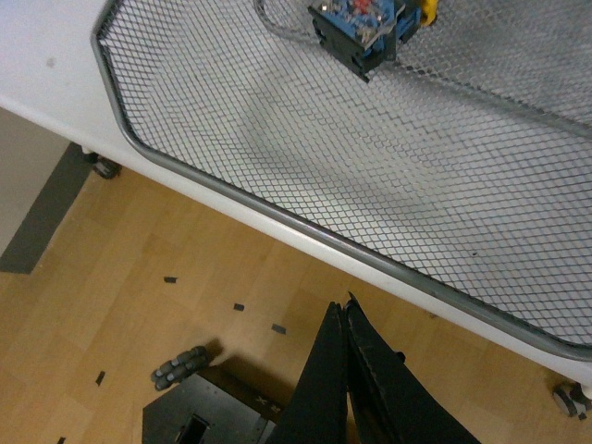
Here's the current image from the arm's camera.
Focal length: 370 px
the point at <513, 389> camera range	84.9 cm.
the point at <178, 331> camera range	104.3 cm.
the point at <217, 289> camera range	104.1 cm.
